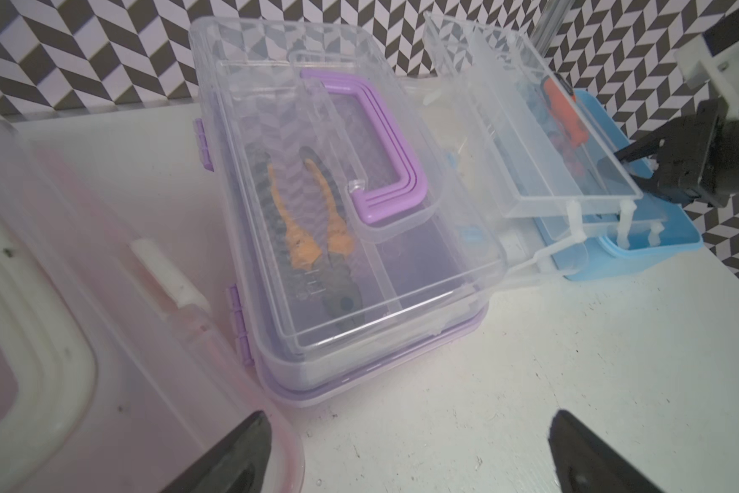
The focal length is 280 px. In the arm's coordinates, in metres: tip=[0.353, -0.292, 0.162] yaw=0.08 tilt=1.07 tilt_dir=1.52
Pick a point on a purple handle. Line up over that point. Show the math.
Purple handle: pixel (378, 203)
Where the gripper would land: (343, 432)
Gap right in the image ~ 0.000 m
Gap up in the image ~ 0.106 m
Image right, in the arm's axes = (cos(yaw), sin(yaw)) = (cos(0.08), sin(0.08)) = (0.997, 0.080)
Image up, in the arm's axes = (-sin(yaw), cos(yaw)) = (-0.080, 0.997)
Move = gap right * image right + gap up * image up = 0.000 * (0.997, 0.080) + 0.106 * (-0.080, 0.997) = (-0.008, 0.106) m
Goal = tip + move = (0.353, -0.292) + (-0.008, 0.106) = (0.345, -0.186) m
Length of the move = sqrt((-0.008)**2 + 0.106**2) = 0.106 m
Already lined up (within 0.02 m)? 0.106 >= 0.02, so no
